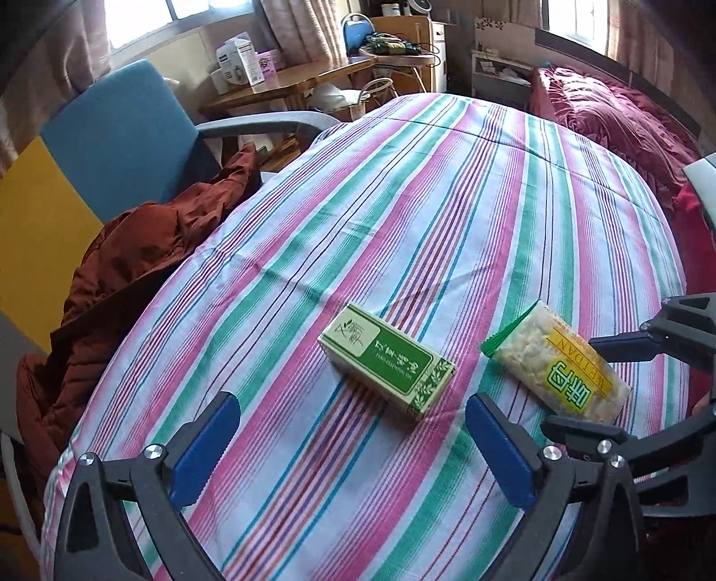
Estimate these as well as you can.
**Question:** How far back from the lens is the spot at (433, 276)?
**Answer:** 19.4 cm

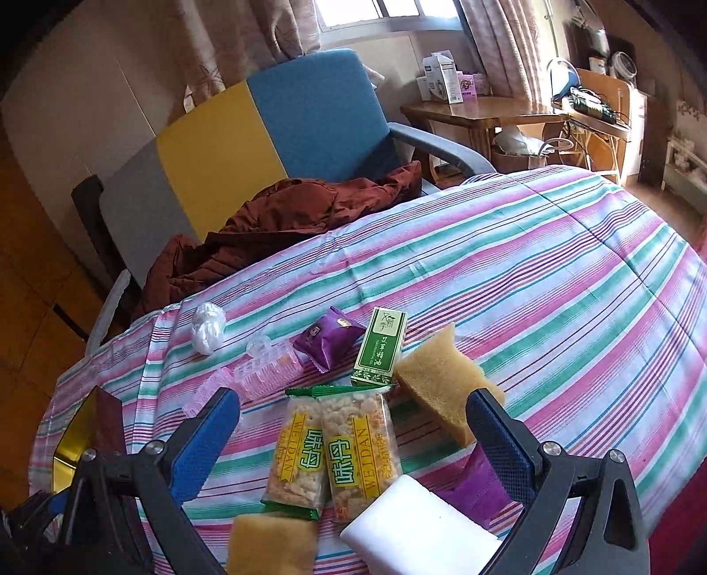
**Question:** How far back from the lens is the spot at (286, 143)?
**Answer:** 72.8 cm

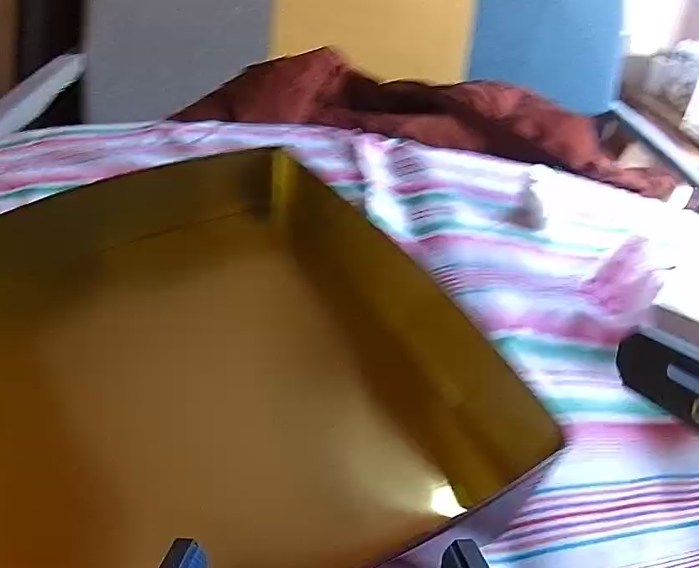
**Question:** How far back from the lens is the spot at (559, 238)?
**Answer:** 43.4 cm

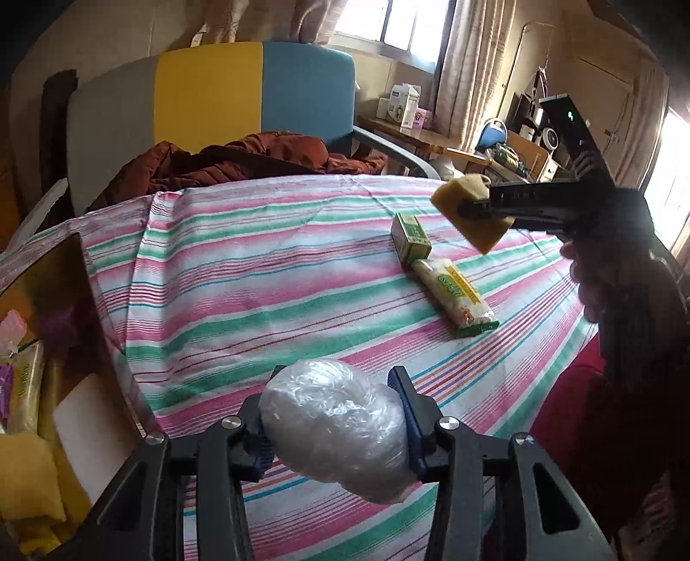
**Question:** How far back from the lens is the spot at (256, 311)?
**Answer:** 21.6 cm

